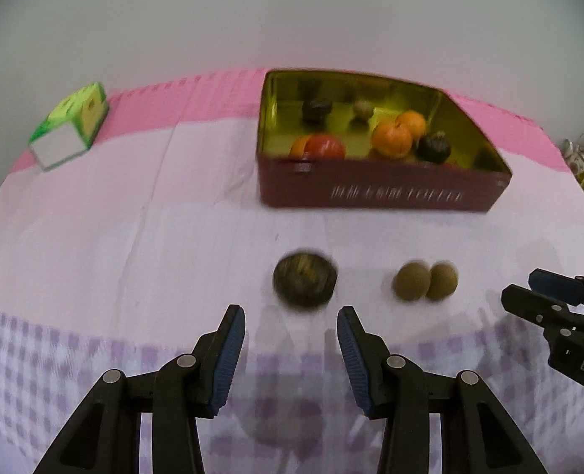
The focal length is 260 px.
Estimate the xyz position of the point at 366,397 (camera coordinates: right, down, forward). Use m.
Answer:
(0.023, 0.050, 0.067)

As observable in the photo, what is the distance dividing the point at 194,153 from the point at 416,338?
25.1 centimetres

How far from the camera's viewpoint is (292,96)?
0.929 feet

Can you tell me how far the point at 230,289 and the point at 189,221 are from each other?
68 mm

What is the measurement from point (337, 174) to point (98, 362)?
0.21 metres

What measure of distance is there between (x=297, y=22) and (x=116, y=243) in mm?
380

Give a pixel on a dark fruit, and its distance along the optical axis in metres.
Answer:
[305,280], 0.142 metres

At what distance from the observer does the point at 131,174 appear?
0.22m

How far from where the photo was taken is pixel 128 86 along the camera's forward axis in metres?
0.34

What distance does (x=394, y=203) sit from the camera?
0.640 ft

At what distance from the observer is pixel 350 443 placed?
110 mm

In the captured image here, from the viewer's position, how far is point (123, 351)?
132 mm

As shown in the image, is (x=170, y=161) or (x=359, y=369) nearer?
(x=359, y=369)

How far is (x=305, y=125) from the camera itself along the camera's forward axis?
268 millimetres

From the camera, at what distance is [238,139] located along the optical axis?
0.25 m

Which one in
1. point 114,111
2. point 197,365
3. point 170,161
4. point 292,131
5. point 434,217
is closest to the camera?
point 197,365

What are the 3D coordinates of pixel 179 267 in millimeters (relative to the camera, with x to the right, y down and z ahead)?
(-79, 21, 169)

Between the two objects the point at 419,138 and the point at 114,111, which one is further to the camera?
the point at 114,111
